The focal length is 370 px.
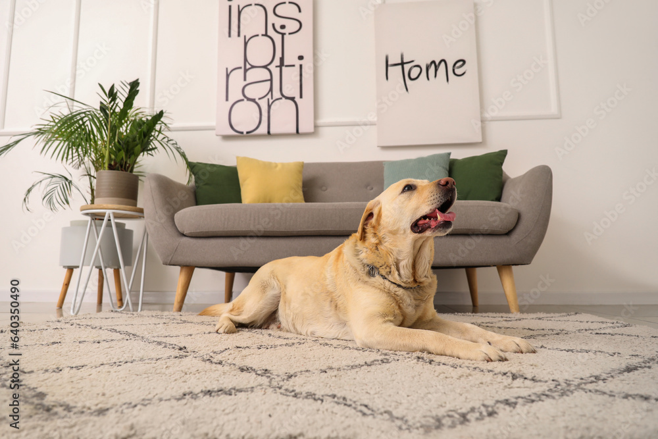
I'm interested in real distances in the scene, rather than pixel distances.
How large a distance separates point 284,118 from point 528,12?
255 centimetres

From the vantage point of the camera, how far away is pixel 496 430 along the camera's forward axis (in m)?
0.52

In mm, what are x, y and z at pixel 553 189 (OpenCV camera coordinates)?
(2054, -277, 3346)

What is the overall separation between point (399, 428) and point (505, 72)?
3739 mm

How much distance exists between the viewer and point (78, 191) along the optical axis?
3594mm

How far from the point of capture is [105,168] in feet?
9.09

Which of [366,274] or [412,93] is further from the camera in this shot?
[412,93]

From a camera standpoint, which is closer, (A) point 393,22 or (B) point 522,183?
(B) point 522,183

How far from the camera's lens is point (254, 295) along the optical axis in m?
1.58

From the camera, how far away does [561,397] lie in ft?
2.17

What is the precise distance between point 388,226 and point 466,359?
0.53 metres

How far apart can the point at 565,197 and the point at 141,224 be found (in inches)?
153

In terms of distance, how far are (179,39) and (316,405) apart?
4.06 meters

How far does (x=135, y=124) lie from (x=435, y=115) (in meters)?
2.59

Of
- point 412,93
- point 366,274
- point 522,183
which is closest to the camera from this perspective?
point 366,274

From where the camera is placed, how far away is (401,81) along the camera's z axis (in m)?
3.49

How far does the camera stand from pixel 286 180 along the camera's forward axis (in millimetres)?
2906

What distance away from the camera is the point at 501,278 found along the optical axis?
2.31m

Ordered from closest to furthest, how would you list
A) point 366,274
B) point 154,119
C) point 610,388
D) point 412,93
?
point 610,388 < point 366,274 < point 154,119 < point 412,93

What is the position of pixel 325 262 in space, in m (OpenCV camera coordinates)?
(-0.01, 0.17, 1.48)

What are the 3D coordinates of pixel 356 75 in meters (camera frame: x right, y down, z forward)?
(0.27, -1.41, 3.59)

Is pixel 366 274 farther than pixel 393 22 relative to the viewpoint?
No

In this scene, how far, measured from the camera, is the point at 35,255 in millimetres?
3500
